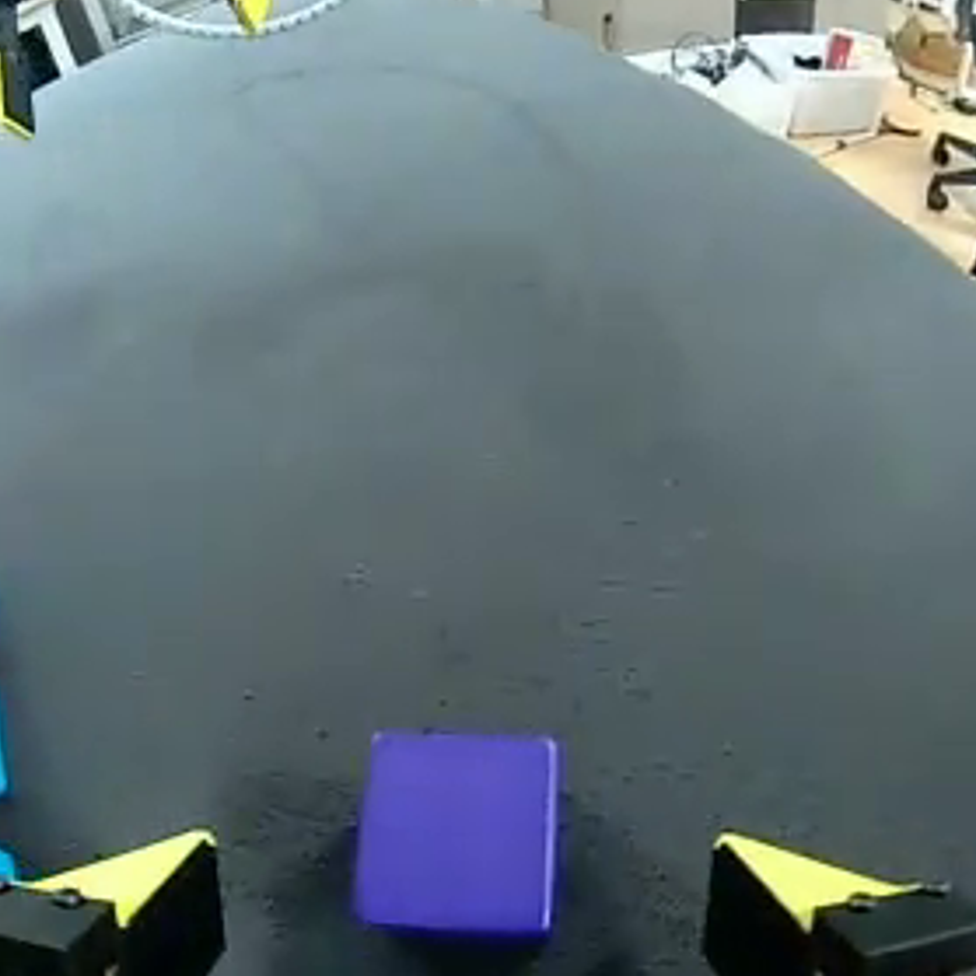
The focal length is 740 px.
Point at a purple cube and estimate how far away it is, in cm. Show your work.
Position in the image: (460, 830)
Opposite edges: (359, 831), (559, 841)
Apparent size = sqrt((559 - 359)^2 + (841 - 831)^2) = 200 px
Actual size ≈ 3.0 cm
Depth = focal length * actual size / apparent size = 740 * 3.0 / 200 = 11.1 cm
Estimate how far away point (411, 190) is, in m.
0.252
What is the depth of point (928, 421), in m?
0.168
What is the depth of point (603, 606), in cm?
15.4
